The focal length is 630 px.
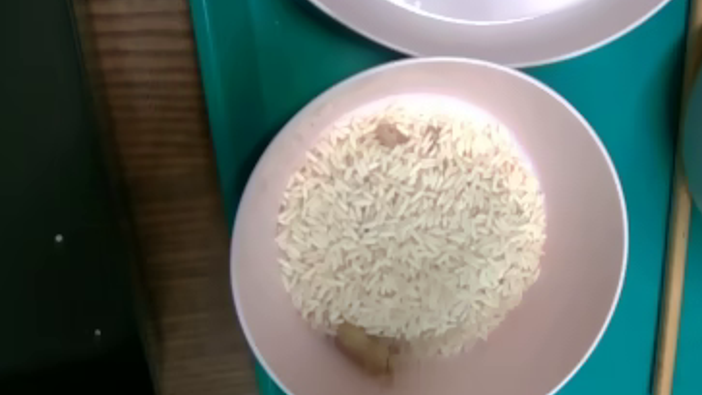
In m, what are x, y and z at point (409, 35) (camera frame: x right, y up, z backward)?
(0.019, 0.052, -0.203)

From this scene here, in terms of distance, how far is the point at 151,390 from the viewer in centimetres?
23.3

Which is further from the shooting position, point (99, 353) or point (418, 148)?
point (99, 353)

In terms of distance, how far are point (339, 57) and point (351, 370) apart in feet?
0.346

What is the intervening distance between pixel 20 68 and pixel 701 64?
23.1 centimetres

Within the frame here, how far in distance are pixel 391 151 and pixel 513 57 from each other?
0.167 feet

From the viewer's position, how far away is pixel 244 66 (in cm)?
21.1

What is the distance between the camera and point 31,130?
215mm

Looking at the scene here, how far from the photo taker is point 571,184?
19.9cm

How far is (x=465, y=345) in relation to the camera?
0.729ft

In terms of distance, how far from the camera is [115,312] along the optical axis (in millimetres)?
228

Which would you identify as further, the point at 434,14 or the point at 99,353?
the point at 99,353

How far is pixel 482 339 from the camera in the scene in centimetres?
22.3

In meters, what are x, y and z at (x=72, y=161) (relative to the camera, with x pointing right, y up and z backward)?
(-0.087, 0.011, -0.217)

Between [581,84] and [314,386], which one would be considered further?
[581,84]

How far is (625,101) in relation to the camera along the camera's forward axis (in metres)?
0.225

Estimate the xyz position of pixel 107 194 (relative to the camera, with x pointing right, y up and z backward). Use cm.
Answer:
(-7.8, 0.1, -22.0)

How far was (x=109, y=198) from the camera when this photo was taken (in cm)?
22.0

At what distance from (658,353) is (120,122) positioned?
0.728ft

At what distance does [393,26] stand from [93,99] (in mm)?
98

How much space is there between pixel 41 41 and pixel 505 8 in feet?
0.479
